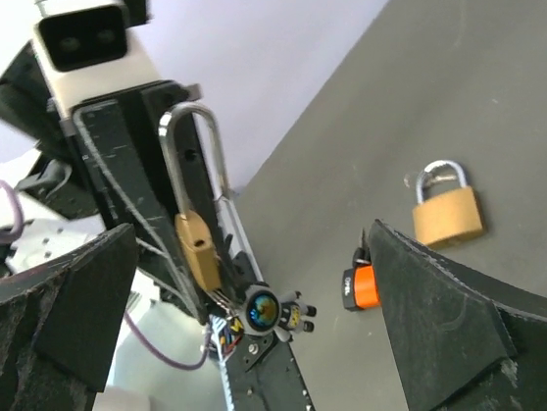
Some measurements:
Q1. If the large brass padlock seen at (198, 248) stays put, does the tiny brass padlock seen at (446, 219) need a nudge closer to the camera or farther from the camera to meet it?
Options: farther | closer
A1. closer

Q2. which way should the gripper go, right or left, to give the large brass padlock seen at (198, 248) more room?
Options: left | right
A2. right

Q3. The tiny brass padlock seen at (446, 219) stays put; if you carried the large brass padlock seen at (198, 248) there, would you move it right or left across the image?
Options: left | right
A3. right

